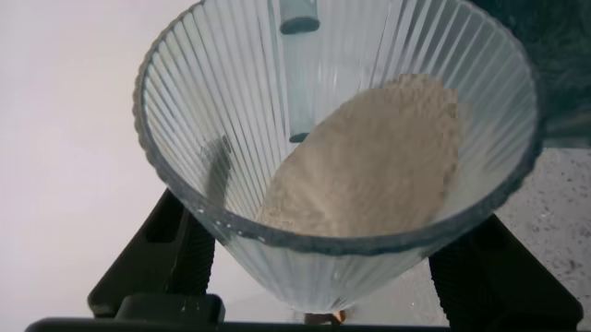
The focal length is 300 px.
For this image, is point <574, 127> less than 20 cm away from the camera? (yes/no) yes
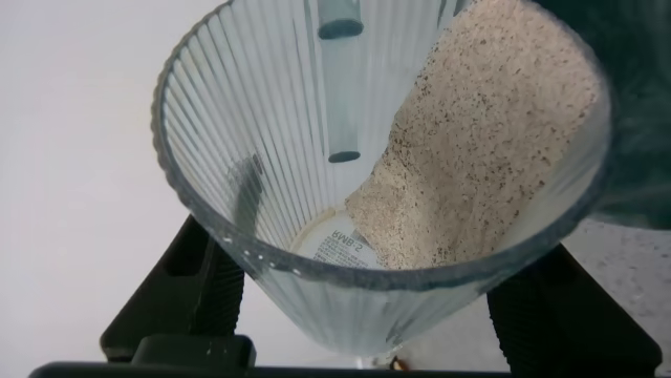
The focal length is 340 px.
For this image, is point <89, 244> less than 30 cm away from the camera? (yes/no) no
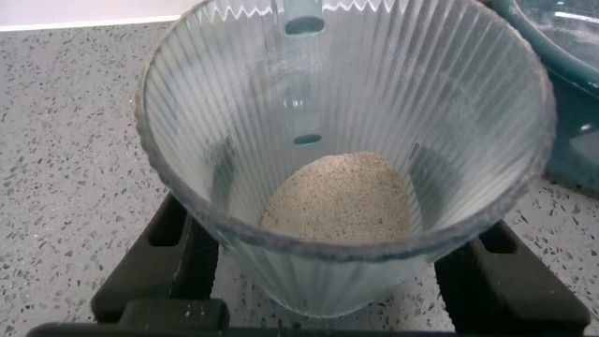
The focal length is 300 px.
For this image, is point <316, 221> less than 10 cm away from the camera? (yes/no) no
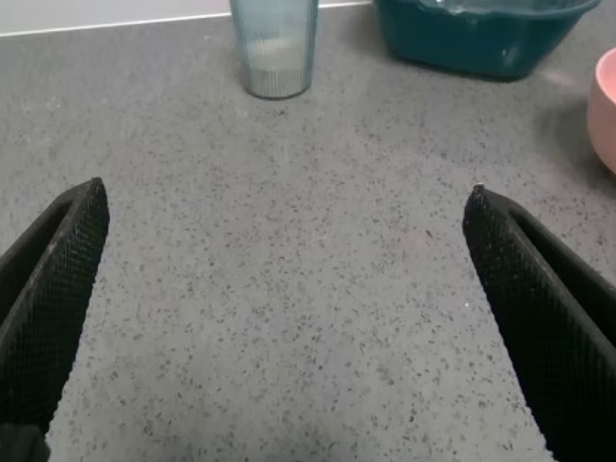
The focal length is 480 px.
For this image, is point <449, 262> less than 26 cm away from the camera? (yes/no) no
